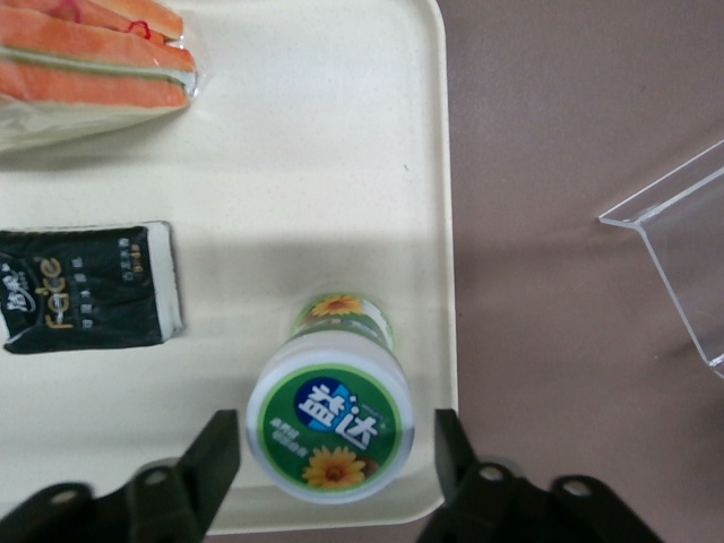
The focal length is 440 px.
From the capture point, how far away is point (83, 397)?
0.736ft

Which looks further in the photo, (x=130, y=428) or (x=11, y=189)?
(x=130, y=428)

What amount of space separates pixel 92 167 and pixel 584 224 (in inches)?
9.27

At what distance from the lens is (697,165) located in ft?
0.671

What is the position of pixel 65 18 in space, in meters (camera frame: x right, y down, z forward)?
(-0.101, -0.084, 0.144)

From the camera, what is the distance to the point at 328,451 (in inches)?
5.43

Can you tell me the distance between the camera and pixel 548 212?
8.24 inches

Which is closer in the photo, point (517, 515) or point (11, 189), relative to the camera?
point (517, 515)

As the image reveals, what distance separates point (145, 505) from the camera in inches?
3.60

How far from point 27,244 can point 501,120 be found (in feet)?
0.701

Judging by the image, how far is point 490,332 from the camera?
0.723 feet

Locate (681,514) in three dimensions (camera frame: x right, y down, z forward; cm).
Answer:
(17.4, 13.4, 24.0)

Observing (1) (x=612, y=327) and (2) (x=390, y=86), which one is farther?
(1) (x=612, y=327)

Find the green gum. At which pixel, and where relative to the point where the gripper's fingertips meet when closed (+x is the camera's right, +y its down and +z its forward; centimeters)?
[330, 421], offset (-0.2, -0.7, -1.9)

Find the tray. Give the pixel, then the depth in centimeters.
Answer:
(339, 170), 20.3 centimeters

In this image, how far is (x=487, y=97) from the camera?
0.655 feet

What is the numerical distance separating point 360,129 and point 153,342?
13.3 cm

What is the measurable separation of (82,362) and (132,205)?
0.087 m

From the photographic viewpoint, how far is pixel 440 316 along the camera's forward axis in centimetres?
21.5
